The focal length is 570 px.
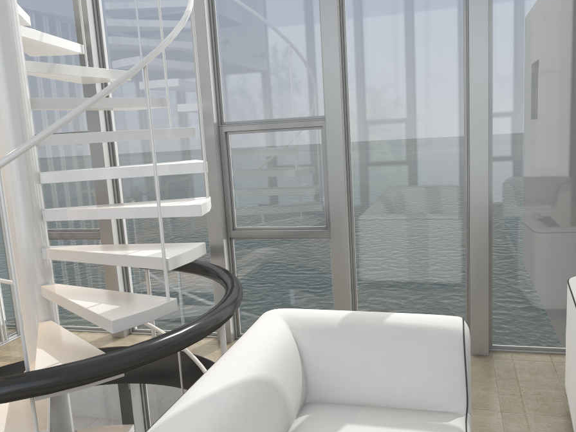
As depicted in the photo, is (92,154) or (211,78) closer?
(211,78)

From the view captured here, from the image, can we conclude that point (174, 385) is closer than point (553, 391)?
No

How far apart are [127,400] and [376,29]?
134 inches

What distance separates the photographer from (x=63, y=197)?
15.1 feet

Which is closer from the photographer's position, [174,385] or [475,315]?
[475,315]

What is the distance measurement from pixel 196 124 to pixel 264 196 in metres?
0.73

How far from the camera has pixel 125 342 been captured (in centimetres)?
442

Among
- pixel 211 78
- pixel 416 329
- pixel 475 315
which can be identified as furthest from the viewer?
pixel 211 78

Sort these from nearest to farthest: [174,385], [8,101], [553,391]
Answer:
[8,101]
[553,391]
[174,385]

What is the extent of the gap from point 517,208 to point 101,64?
3130mm

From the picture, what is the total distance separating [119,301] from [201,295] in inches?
68.2

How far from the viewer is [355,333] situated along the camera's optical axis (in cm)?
247

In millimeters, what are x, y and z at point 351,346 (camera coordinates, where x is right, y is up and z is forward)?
(276, -566, 2458)

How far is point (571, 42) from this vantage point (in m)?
3.43

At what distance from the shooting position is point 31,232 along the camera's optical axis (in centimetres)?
304

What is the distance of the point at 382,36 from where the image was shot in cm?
373

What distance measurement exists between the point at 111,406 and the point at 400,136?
3.33 m

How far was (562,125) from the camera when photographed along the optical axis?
3.51 metres

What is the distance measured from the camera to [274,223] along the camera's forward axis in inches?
163

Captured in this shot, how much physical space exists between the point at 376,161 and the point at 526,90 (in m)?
1.02

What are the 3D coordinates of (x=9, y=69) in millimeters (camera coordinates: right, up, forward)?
(-1409, 739, 2916)

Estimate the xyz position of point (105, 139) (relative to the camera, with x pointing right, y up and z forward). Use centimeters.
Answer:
(-103, 43, 326)

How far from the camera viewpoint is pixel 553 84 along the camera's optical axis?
11.5 feet
